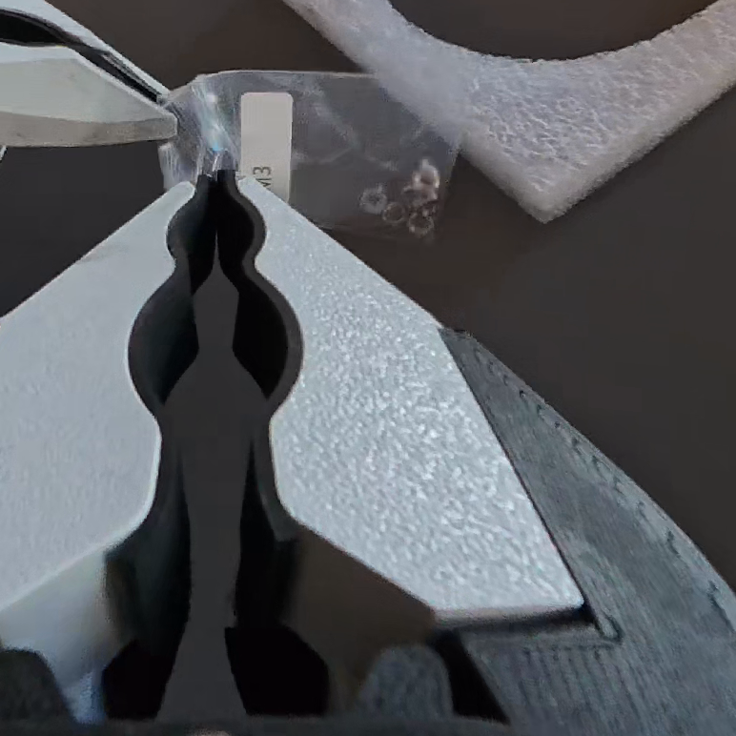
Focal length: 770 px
the point at 680,212 depth estimate (inches)	6
the point at 490,191 depth estimate (inches)	7
the point at 652,371 depth estimate (inches)	6
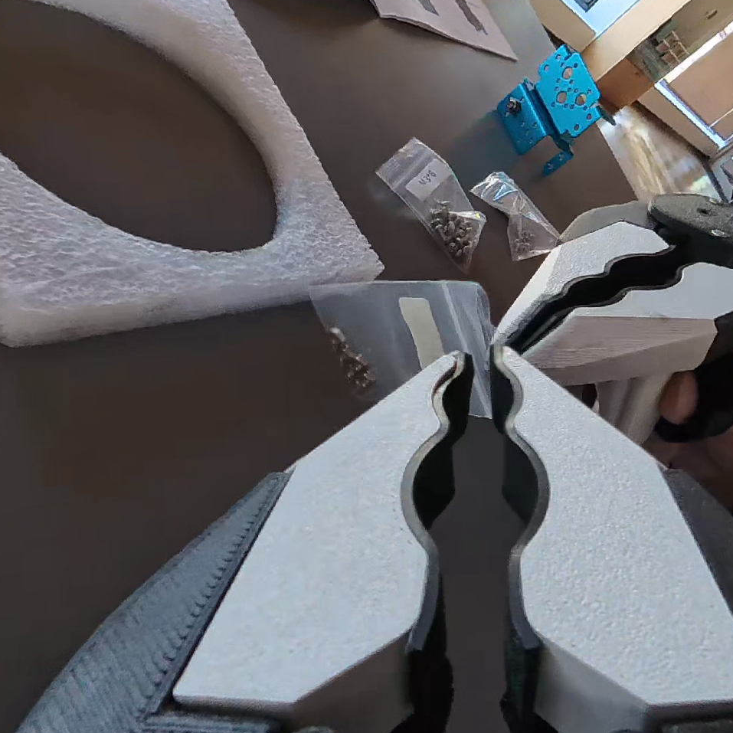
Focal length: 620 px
the blue perforated metal bracket at 554,106 depth estimate (inches)	16
the point at 152,627 depth estimate (inches)	3
the point at 147,650 depth estimate (inches)	3
